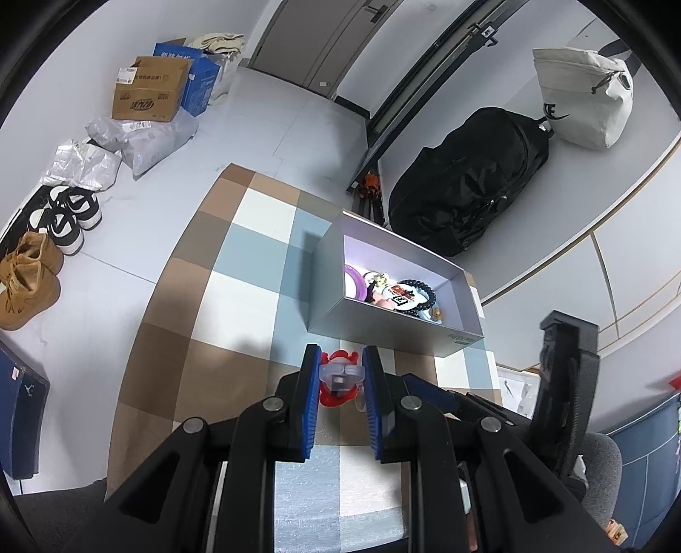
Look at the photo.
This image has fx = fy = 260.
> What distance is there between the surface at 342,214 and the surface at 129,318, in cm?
57.2cm.
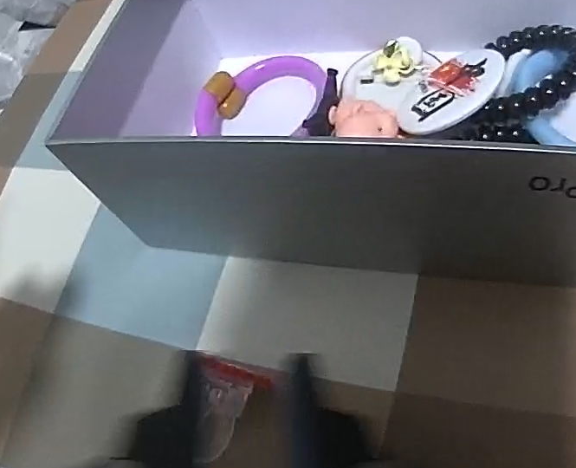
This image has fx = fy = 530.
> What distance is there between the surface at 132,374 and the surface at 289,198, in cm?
8.1cm.
